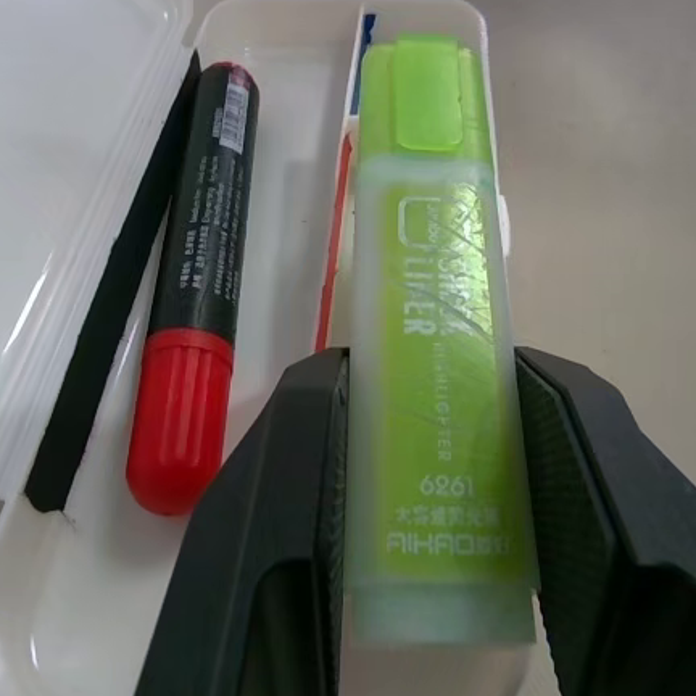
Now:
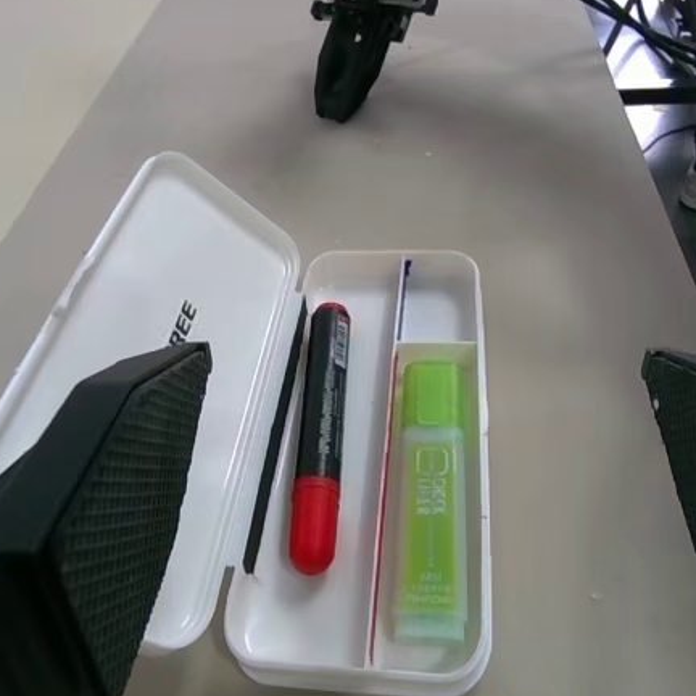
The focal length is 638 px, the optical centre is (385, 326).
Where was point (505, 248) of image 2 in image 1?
[518, 19]
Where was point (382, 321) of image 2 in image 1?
[324, 106]
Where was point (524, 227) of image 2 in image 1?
out of view
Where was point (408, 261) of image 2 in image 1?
[370, 16]
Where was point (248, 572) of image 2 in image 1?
[50, 510]
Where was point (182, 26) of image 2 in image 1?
out of view
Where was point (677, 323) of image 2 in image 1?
out of view
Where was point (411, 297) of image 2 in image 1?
hidden
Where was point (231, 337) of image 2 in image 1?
[49, 95]
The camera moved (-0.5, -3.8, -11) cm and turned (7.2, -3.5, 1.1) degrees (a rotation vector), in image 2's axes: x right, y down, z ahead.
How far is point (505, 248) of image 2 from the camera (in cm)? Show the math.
Match in image 1: (518, 19)
Lens distortion: small
Without the rotation = (518, 19) rotated by (-7.2, 3.5, -1.1) degrees = (546, 106)
Disparity in y = 106 − 248 = -142 px
Pixels from centre = 106 − 326 = -220 px
Depth = (focal length × move down − pixels from centre × move ahead) / disparity = (638 × (-3.8) − (-220) × (-11)) / (-142) = (-2424.4 − 2420) / (-142) = -4844.4 / (-142) = 34.1 cm
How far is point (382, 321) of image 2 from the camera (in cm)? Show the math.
Match in image 1: (324, 106)
Lens distortion: small
Without the rotation = (324, 106) rotated by (-7.2, 3.5, -1.1) degrees = (361, 194)
Disparity in y = 194 − 321 = -127 px
Pixels from centre = 194 − 326 = -132 px
Depth = (focal length × move down − pixels from centre × move ahead) / disparity = (638 × (-3.8) − (-132) × (-11)) / (-127) = (-2424.4 − 1452) / (-127) = -3876.4 / (-127) = 30.5 cm
